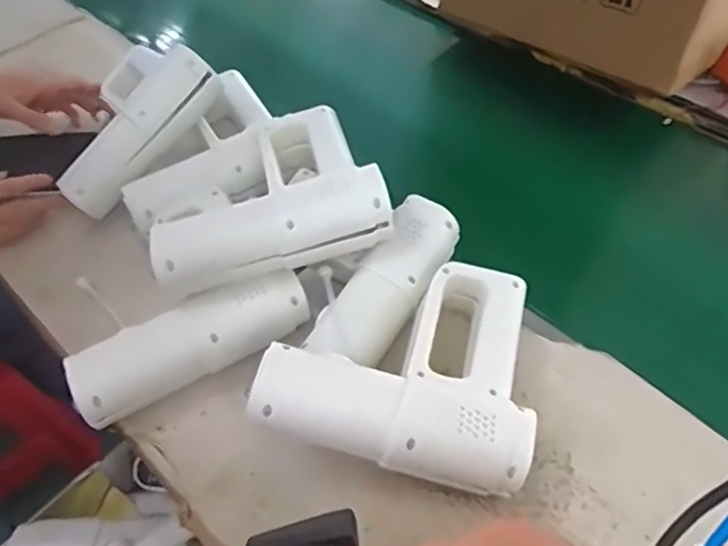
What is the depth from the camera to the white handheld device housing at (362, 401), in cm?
49.2
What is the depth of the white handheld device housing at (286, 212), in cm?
57.6
